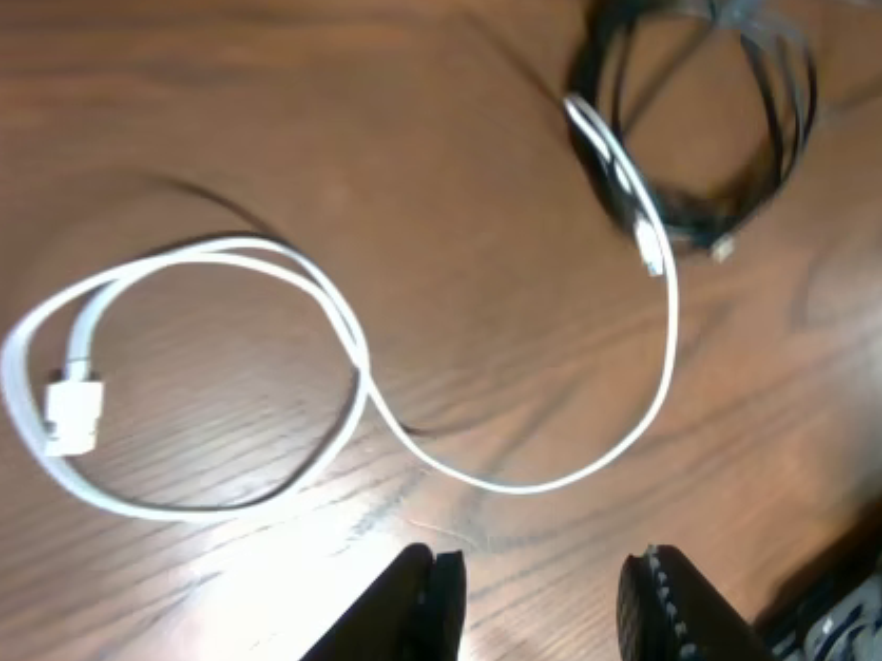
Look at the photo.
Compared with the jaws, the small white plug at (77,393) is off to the left.
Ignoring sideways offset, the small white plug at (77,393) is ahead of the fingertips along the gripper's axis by 5.8 inches.
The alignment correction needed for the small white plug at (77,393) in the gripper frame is 6.8 inches to the left and 2.2 inches down.
